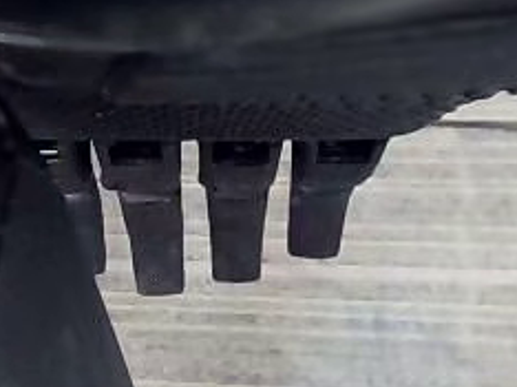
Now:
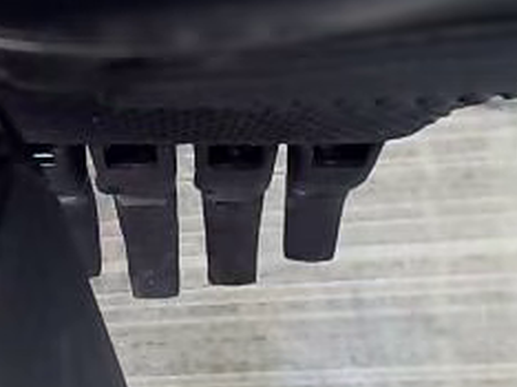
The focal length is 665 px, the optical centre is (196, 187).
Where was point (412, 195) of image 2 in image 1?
[445, 218]
